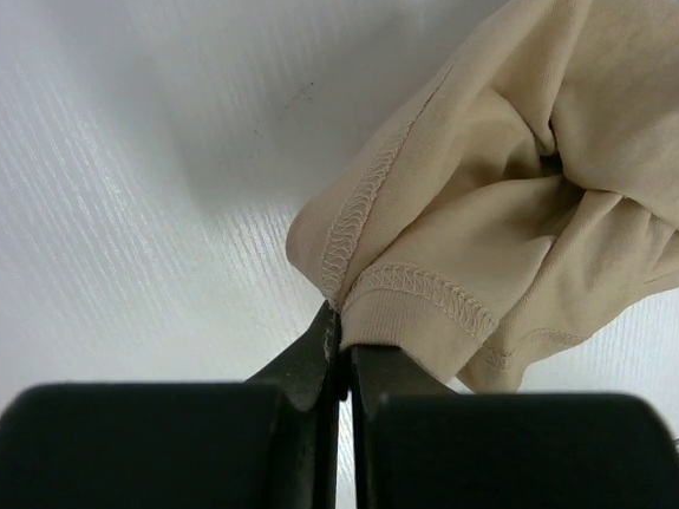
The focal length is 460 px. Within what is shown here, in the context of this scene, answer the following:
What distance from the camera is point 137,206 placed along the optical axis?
0.567 ft

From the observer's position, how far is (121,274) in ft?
0.605

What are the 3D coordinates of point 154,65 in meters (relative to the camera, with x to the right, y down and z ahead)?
(-0.061, -0.063, 0.152)

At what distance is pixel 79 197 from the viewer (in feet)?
0.550

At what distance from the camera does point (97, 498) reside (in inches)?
1.19

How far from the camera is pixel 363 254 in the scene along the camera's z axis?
0.412 ft

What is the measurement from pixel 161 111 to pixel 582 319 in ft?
0.580

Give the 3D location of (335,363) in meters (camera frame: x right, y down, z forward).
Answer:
(-0.001, 0.021, 0.092)

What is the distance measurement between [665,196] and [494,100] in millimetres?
72

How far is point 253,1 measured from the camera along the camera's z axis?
14.8cm

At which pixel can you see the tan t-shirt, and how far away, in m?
[554, 161], 0.180 m

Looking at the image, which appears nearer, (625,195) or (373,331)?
(373,331)

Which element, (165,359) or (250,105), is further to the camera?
(165,359)

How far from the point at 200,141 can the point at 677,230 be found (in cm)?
18.9

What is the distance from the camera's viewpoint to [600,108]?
16.2 cm

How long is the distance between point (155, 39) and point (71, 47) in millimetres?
26

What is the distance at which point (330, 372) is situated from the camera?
0.087 meters

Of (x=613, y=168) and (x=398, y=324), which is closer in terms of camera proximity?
(x=398, y=324)
